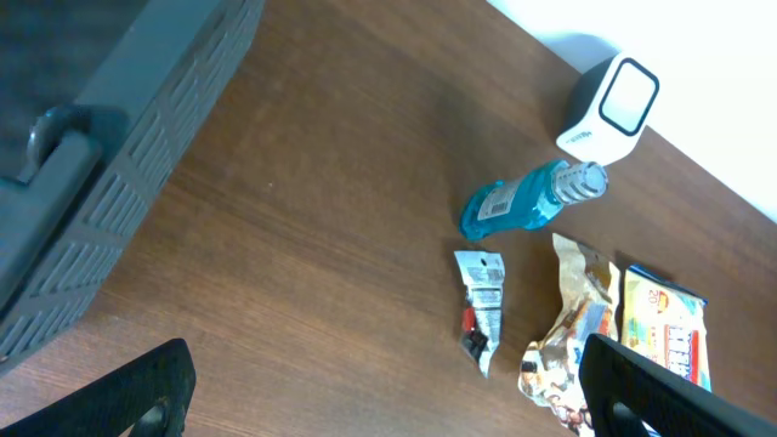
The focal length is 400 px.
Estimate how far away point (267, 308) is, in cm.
37.8
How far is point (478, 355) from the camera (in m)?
0.432
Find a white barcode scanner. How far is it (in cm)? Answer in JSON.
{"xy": [616, 89], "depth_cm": 49.7}
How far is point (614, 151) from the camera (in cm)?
52.1
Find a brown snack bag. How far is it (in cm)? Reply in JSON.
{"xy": [589, 274], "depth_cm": 49.1}
